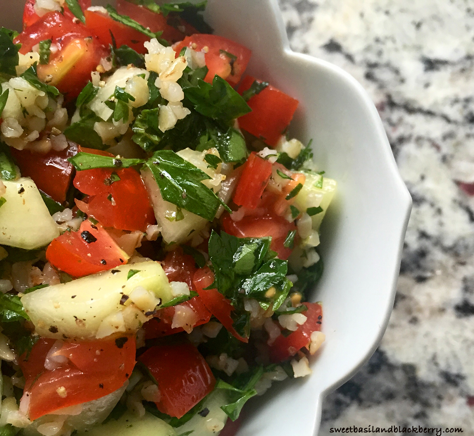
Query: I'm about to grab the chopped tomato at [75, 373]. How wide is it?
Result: 12 millimeters
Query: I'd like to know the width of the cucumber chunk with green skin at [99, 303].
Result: 12 millimeters
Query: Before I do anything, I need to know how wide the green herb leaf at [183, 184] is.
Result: 9 millimeters
